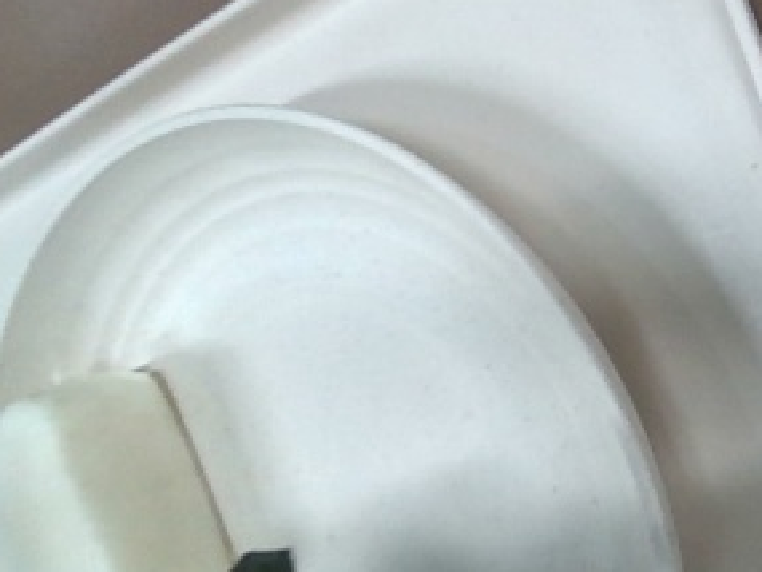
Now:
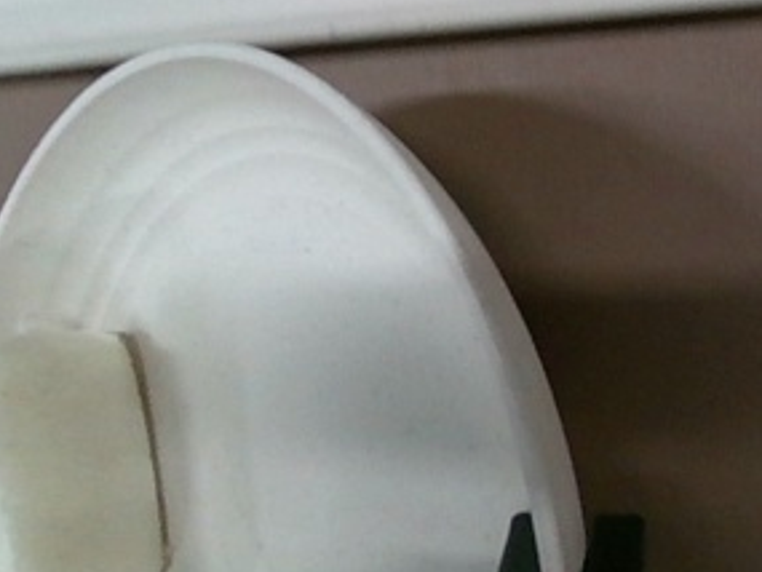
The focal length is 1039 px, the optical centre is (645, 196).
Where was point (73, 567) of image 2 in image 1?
moved
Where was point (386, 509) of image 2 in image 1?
out of view
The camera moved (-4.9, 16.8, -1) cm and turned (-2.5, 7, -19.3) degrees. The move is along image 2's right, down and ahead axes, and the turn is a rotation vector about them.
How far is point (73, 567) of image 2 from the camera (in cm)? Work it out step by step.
In image 1: it moved, so can't triangulate
Depth by eye ≈ 20.5 cm
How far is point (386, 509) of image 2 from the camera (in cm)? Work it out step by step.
In image 1: out of view, so can't triangulate
Depth by eye ≈ 19.7 cm
